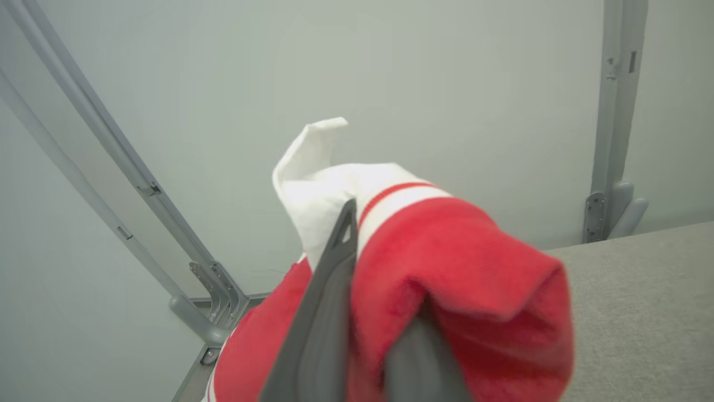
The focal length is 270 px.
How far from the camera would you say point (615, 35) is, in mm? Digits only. 362
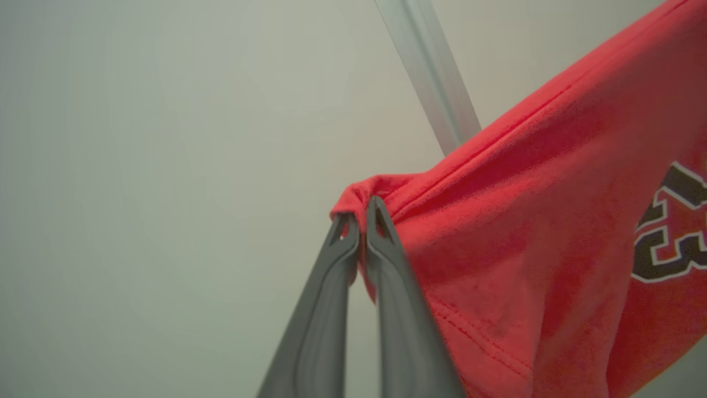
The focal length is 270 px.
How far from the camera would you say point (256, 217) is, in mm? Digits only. 292
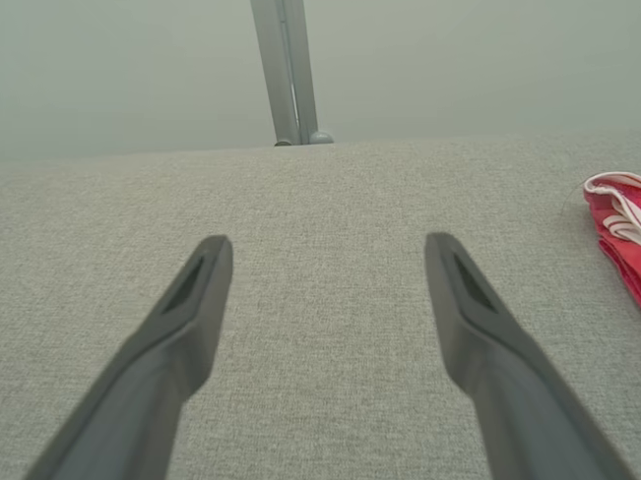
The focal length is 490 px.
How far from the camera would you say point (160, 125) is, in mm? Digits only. 728
